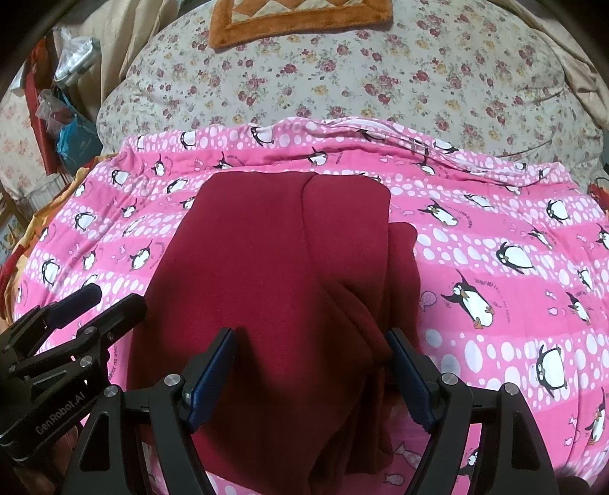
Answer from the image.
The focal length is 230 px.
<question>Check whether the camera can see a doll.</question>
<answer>No.</answer>
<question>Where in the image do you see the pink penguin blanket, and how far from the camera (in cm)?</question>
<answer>(x=495, y=267), 19 centimeters</answer>
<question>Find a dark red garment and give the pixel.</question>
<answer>(x=267, y=273)</answer>
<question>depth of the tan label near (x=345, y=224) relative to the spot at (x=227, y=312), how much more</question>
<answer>I can't find the tan label in this picture.</answer>
